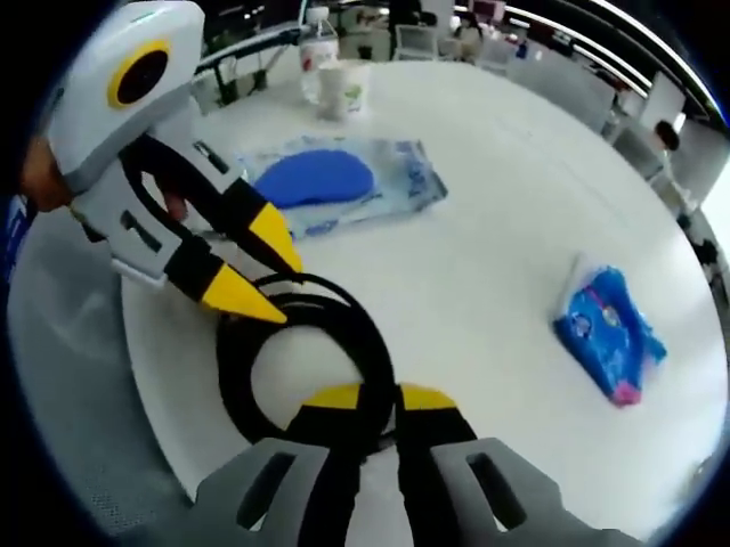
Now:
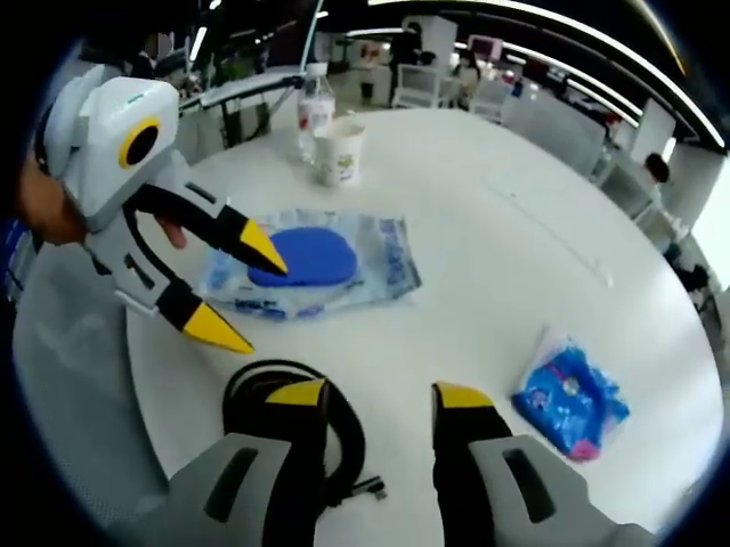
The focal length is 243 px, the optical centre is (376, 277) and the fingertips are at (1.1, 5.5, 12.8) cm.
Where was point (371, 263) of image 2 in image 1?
[388, 179]
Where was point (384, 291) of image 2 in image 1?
[406, 202]
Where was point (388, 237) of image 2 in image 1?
[405, 155]
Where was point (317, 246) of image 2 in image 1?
[328, 166]
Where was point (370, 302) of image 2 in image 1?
[390, 215]
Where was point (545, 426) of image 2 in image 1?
[589, 359]
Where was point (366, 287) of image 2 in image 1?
[385, 201]
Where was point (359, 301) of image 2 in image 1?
[378, 213]
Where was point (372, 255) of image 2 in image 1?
[389, 172]
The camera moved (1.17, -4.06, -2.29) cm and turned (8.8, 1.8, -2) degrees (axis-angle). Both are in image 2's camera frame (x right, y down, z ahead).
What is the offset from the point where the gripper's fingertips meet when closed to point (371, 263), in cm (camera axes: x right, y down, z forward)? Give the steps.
In image 1: (388, 179)
Lens distortion: too large to triangulate
Depth ≈ 22.9 cm
Right of the camera = (x - centre x) × depth / focal length = (371 - 376) × 22.9 / 243 = -0.5 cm
Down from the camera = (y - centre y) × depth / focal length = (263 - 277) × 22.9 / 243 = -1.3 cm
Offset = (right, down, depth) - fingertips = (-0.5, -1.3, 22.9) - (1.1, 5.5, 12.8) = (-1.6, -6.8, 10.1) cm
Between the fingers? no
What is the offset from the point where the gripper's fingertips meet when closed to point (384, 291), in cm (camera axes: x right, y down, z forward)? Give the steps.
In image 1: (406, 202)
Lens distortion: small
With the camera's turn undone = (406, 202) rotated by (-8.8, -1.8, 2) degrees = (399, 242)
Parallax in y = 242 - 291 = -49 px
Pixels from centre = 242 - 277 = -35 px
Depth = (focal length × move down - pixels from centre × move ahead) / parallax = (243 × (-4.06) - (-35) × (-2.29)) / (-49) = (-986.58 - 80.15) / (-49) = -1066.73 / (-49) = 21.8 cm
Right of the camera = (x - centre x) × depth / focal length = (384 - 376) × 21.8 / 243 = 0.7 cm
Down from the camera = (y - centre y) × depth / focal length = (291 - 277) × 21.8 / 243 = 1.3 cm
Offset = (right, down, depth) - fingertips = (0.7, 1.3, 21.8) - (1.1, 5.5, 12.8) = (-0.4, -4.2, 9.0) cm
Between the fingers? no
